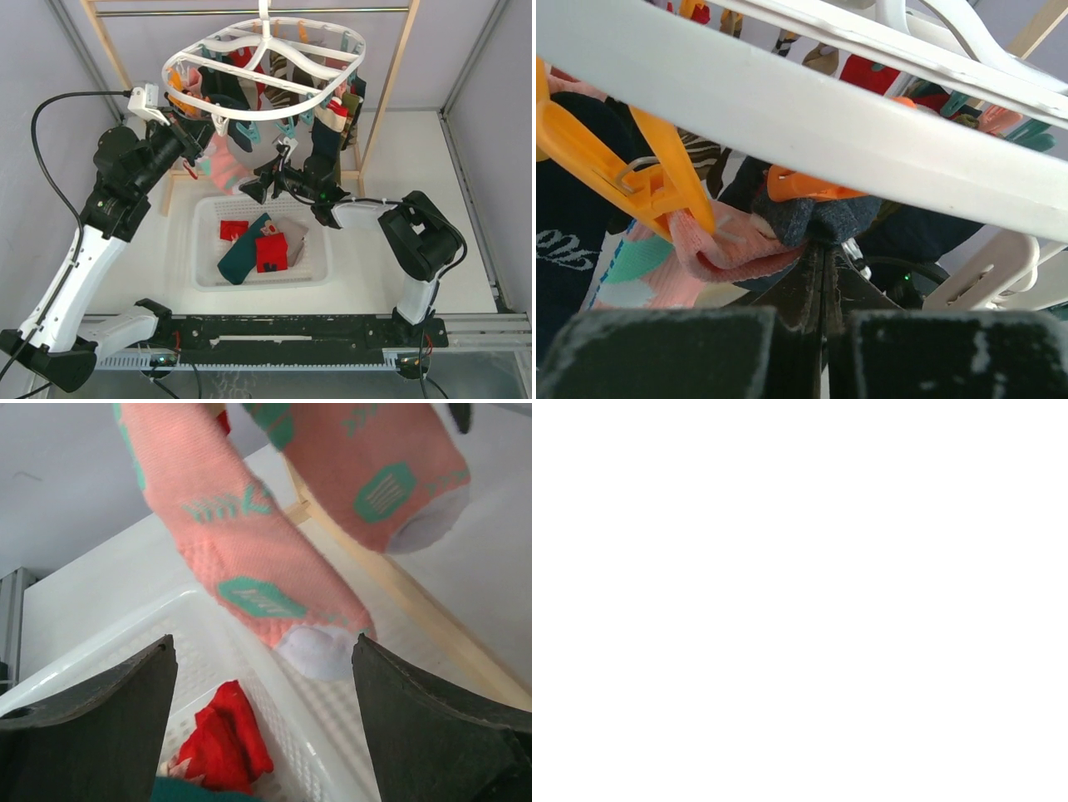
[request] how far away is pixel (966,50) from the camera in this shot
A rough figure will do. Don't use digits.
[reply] Twenty-three centimetres.
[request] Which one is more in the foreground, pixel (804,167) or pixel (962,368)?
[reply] Pixel (962,368).
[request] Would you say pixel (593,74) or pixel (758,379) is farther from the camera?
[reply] Pixel (593,74).
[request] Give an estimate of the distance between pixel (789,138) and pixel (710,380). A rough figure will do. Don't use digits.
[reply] Five centimetres.
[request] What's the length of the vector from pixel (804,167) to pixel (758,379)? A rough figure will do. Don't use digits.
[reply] Five centimetres.
